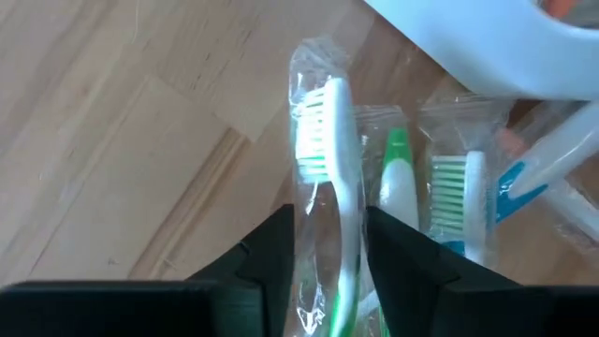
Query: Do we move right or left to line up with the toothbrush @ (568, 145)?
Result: right
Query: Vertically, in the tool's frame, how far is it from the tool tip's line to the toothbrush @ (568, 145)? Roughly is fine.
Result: up: 3cm
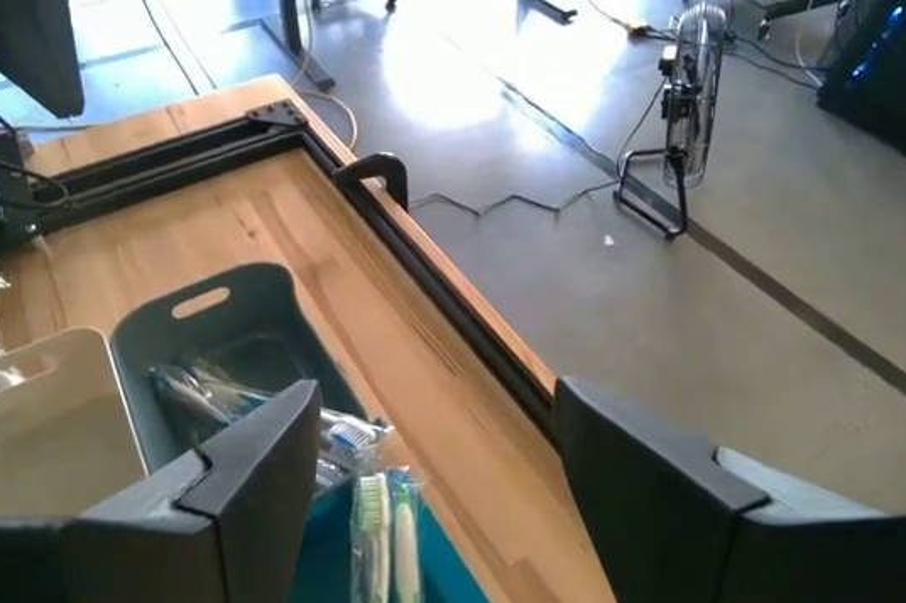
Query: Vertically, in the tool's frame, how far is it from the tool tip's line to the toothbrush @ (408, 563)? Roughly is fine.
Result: down: 20cm
